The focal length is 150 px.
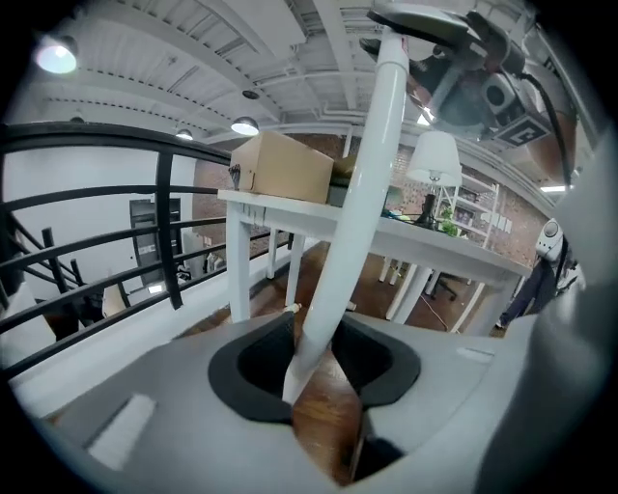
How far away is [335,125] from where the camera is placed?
8.699ft

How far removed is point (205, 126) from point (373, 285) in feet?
22.38

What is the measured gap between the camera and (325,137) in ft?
9.46

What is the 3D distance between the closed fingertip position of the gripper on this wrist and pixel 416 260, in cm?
23.2

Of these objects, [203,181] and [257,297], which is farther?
[203,181]

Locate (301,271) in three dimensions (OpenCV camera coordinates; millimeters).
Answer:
(-99, 319, 1602)

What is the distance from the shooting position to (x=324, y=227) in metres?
0.28

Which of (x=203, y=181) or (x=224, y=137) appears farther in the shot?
(x=203, y=181)

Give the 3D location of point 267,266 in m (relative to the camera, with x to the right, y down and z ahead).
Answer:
(-0.392, 0.218, 1.300)

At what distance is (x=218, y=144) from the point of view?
12.933 ft

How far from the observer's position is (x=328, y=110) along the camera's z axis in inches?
89.54

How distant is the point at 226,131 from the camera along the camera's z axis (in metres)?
3.85

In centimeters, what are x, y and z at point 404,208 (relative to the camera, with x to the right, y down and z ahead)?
(193.9, -71.2, 268.7)

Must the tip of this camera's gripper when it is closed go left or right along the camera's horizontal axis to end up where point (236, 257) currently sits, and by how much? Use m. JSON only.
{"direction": "left", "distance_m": 0.217}

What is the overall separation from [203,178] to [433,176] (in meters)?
6.29

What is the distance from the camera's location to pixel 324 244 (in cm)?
277.9

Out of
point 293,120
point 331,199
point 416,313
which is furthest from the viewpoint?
point 293,120

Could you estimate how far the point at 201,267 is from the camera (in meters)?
4.91

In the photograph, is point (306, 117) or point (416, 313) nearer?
point (416, 313)

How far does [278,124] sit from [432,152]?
156.36 inches

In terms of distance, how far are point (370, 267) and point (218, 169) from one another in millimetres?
5246

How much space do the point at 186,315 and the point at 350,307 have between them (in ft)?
3.63

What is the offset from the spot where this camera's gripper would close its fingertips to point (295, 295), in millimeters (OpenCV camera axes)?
(-130, 386, 1058)

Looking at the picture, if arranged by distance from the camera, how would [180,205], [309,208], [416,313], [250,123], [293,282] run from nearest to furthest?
[309,208] → [293,282] → [416,313] → [250,123] → [180,205]

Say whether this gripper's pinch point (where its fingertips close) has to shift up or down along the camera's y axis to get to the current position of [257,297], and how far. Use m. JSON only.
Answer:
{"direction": "down", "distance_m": 0.370}

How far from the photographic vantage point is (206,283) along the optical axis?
2.847 ft

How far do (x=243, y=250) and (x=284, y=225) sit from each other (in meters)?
0.17
